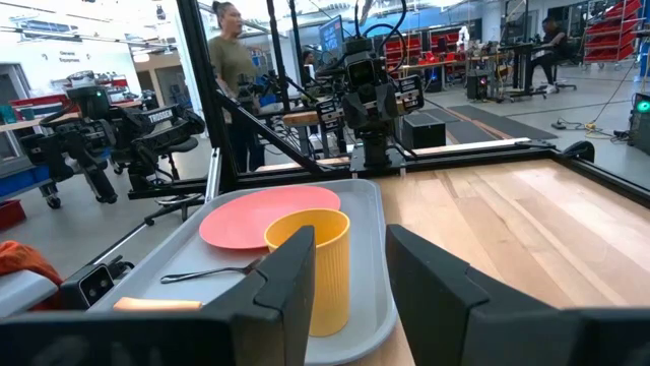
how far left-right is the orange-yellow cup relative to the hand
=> 0.7 cm to the left
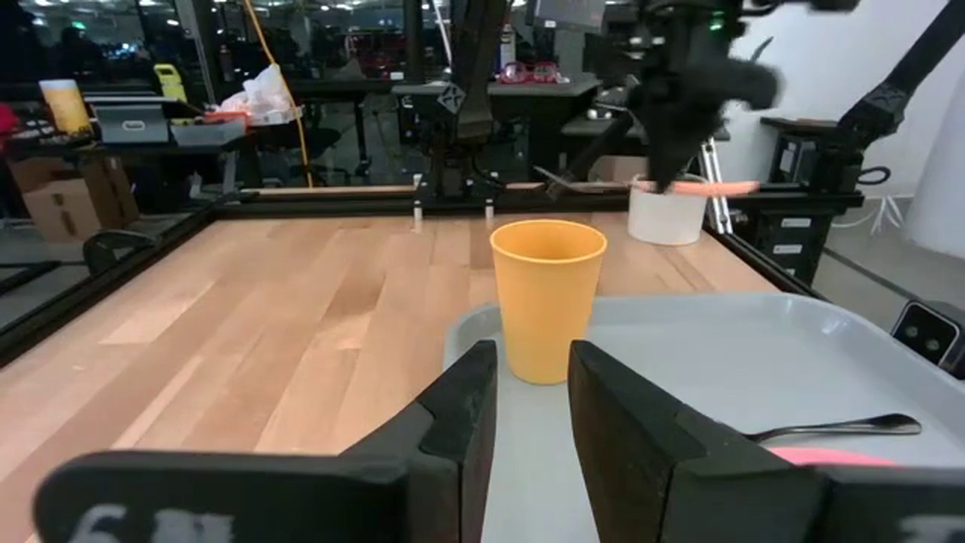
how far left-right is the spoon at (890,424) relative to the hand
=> 27.2 cm to the right
